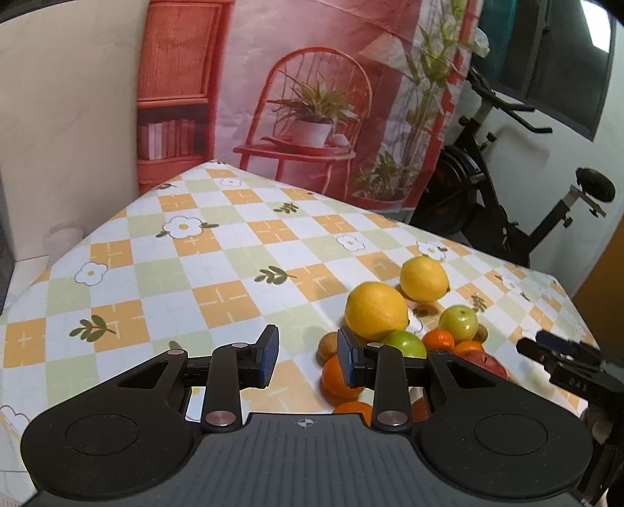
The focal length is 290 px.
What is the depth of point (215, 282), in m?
0.31
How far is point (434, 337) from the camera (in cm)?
26.6
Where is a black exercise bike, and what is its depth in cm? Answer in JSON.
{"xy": [447, 210], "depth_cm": 135.0}
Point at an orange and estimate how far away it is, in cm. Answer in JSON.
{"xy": [332, 379], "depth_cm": 21.7}
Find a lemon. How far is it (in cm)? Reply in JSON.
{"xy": [375, 310], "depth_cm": 26.0}
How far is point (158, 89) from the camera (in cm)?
56.5
